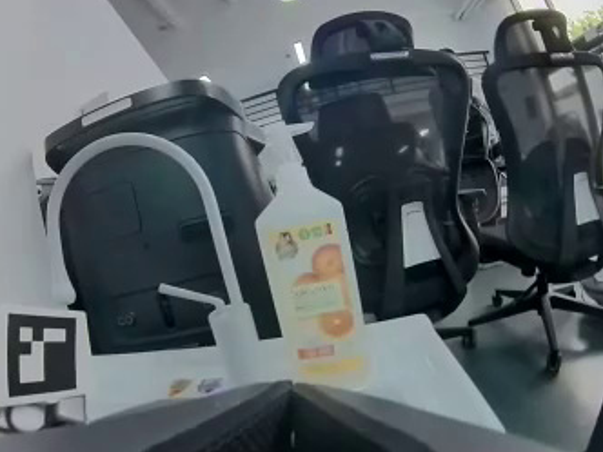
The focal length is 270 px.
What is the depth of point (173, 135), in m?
0.550
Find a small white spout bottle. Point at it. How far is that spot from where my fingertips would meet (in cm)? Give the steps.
Where the fingertips would meet: pixel (283, 380), depth ≈ 10.7 cm
Small white spout bottle: pixel (302, 229), depth ≈ 28.1 cm
Ahead = object depth - fingertip depth = 28.1 - 10.7 = 17.4 cm
Right of the fingertips ≈ 0.9 cm
Down from the fingertips ≈ -7.6 cm
Straight-line distance = √(ahead² + right² + down²) = √(17.4² + 0.9² + (-7.6)²) = 19.0 cm
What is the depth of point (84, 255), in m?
0.575
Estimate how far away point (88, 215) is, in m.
0.561
